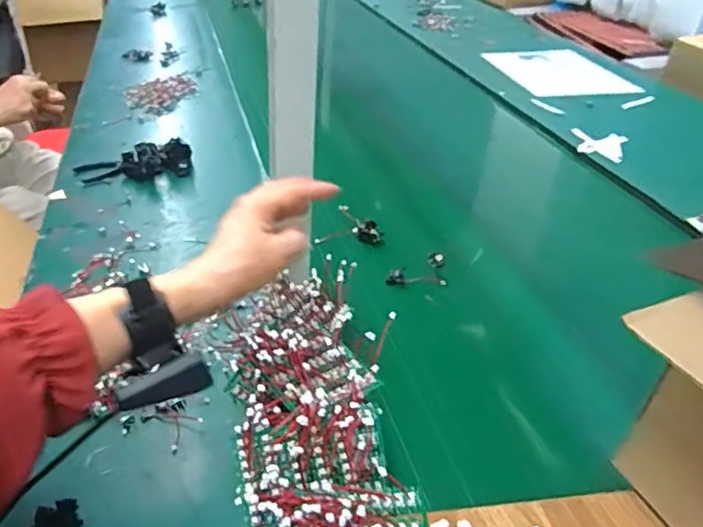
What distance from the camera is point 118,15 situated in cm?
192.9

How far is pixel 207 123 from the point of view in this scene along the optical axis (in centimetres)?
108.2

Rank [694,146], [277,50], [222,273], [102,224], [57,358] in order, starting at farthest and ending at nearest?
[694,146] → [102,224] → [277,50] → [222,273] → [57,358]

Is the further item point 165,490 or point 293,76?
point 293,76

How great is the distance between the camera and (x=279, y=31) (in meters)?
0.518

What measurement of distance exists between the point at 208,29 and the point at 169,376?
150.5cm

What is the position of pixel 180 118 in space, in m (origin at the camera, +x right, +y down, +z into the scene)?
(-0.351, -0.290, 1.125)

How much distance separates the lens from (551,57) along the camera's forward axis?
1553mm

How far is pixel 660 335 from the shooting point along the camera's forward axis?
0.362 metres

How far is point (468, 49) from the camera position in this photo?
1.543m

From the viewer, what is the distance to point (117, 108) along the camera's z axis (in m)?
1.142

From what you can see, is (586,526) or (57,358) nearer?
(57,358)

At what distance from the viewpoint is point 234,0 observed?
204.7 cm

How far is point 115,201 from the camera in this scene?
826 mm

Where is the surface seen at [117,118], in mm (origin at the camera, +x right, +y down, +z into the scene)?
(-477, -293, 1105)

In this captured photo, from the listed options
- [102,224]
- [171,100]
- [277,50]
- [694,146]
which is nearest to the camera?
[277,50]

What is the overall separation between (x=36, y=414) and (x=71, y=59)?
238.3 cm

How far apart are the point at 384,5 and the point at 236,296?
5.597ft

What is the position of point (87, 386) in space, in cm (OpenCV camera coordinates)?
(-17.6, 8.1, 35.0)

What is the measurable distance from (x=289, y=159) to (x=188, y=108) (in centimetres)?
66.3

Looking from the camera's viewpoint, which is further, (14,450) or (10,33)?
(10,33)

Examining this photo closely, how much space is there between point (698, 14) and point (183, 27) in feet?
4.640

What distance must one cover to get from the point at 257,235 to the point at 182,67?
45.37 inches
